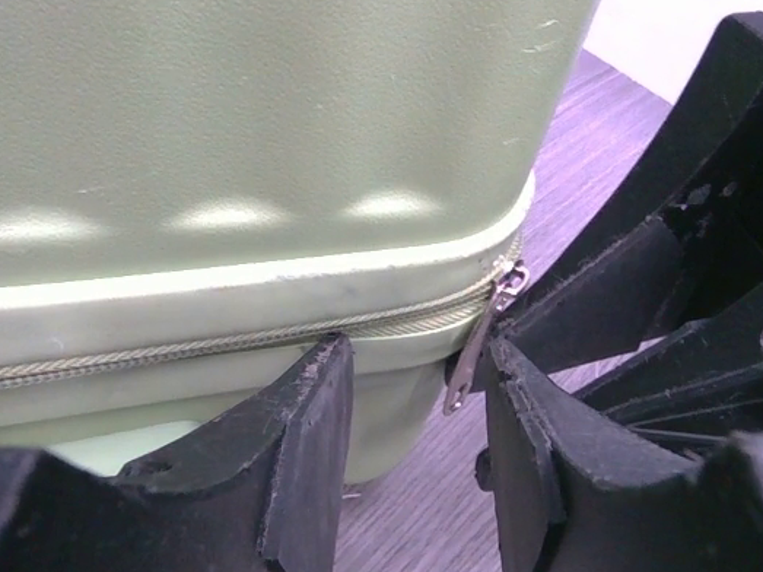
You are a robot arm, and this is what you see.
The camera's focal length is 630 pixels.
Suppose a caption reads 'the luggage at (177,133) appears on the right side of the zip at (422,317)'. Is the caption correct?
No
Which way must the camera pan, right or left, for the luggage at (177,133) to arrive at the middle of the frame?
Left
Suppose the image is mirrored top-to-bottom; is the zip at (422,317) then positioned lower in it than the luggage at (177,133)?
No
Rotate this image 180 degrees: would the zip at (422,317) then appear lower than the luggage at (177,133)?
No
